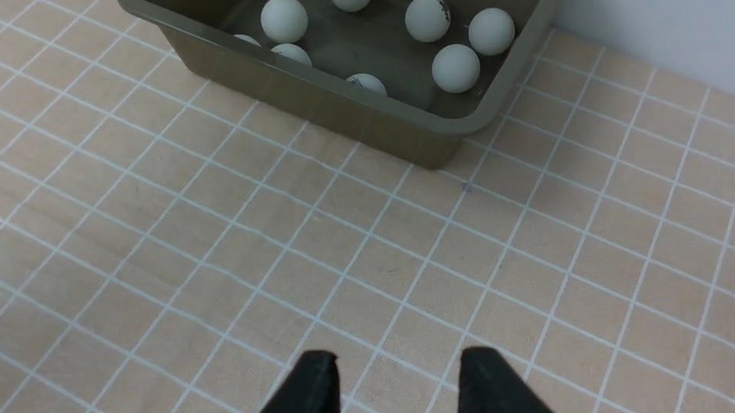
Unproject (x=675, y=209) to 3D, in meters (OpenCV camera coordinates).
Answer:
(0.240, 0.002, 0.545)

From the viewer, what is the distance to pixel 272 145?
0.576 metres

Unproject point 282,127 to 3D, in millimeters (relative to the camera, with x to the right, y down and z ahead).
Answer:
(-70, -66, 586)

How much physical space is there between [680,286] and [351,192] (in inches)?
9.97

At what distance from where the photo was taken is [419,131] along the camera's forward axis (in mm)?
475

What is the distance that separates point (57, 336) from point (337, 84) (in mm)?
259

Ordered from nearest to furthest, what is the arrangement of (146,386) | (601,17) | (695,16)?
1. (146,386)
2. (695,16)
3. (601,17)

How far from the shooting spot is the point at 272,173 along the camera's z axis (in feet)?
1.836

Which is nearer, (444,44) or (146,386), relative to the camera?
(146,386)

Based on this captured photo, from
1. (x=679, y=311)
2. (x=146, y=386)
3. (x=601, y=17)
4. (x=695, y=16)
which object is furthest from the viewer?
(x=601, y=17)

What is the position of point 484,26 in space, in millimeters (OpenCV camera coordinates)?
(100, -153, 600)

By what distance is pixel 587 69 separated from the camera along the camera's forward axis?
0.624 metres

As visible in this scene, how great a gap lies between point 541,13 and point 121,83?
355mm

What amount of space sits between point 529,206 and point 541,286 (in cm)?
6.9

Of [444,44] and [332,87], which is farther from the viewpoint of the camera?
[444,44]

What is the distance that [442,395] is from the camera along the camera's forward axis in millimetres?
461

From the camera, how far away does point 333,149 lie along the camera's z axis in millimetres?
573

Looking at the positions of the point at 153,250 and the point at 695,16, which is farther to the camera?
the point at 695,16

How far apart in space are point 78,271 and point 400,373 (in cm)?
24.4

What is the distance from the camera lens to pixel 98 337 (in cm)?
48.5

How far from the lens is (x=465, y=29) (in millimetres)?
646

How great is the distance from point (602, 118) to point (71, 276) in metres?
0.439

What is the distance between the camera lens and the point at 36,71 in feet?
2.034
